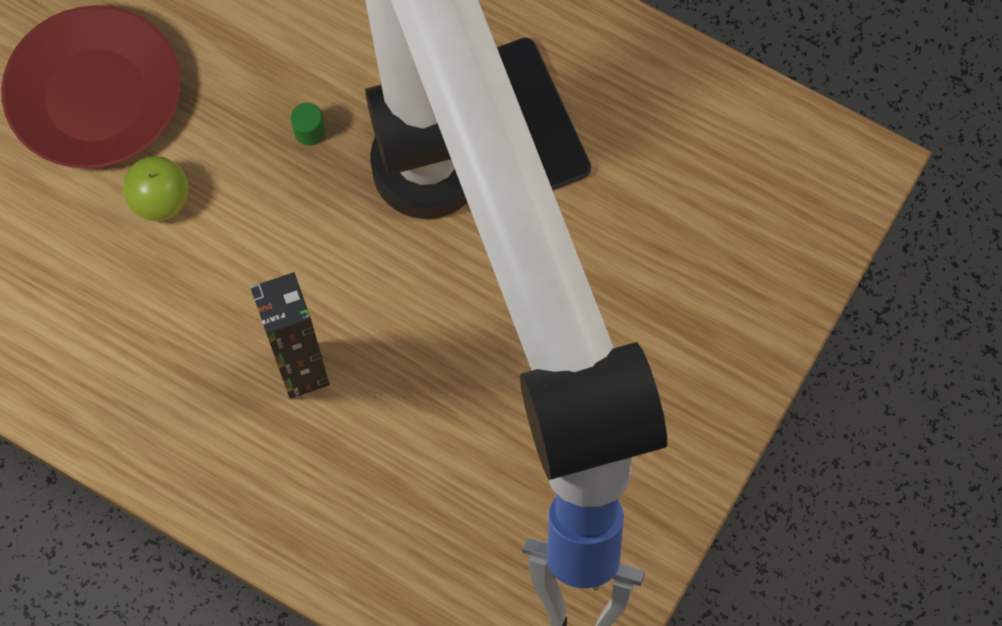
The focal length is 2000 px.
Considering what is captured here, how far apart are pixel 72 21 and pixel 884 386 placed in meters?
1.095

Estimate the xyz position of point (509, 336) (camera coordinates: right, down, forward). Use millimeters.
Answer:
(8, 21, 1830)

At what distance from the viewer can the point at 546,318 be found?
1.407 metres

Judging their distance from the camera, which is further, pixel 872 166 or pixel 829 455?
pixel 829 455

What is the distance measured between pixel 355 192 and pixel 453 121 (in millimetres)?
442

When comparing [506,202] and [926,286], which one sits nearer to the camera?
[506,202]

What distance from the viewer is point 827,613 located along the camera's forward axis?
7.753 feet

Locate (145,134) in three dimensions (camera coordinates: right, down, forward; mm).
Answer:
(-332, -167, 1875)

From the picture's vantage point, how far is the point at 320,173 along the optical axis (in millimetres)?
1882

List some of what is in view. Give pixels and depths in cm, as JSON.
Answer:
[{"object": "cylinder", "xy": [308, 124], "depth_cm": 186.1}, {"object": "box", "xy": [290, 334], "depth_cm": 165.3}]

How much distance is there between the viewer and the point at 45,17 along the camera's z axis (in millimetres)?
1934

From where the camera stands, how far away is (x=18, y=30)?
1.930 meters

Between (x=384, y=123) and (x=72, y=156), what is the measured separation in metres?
0.328

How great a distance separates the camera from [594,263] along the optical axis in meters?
1.853

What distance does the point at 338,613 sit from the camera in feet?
5.737

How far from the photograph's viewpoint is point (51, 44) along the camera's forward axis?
191.0cm

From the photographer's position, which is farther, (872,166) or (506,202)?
(872,166)

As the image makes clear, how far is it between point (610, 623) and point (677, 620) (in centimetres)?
80.7
